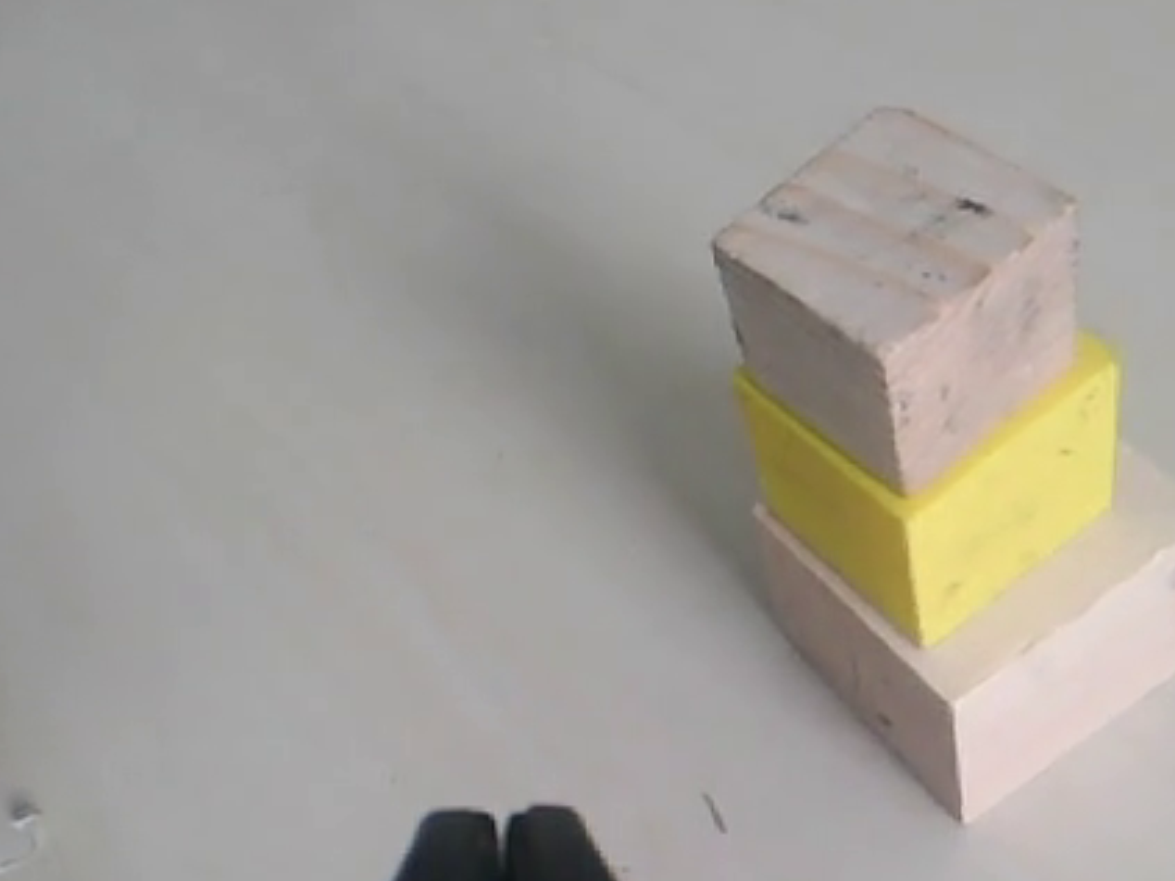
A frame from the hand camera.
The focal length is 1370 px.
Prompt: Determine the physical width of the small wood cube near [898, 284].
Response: Probably around 7.1cm.

